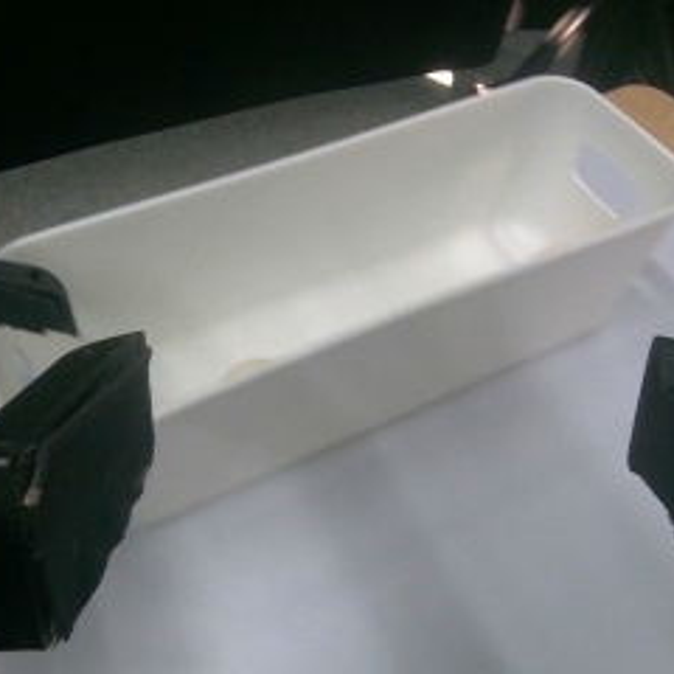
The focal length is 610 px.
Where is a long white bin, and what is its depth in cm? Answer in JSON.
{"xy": [338, 282], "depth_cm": 33.2}
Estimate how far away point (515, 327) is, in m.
0.26
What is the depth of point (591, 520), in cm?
26.5
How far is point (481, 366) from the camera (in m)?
0.28
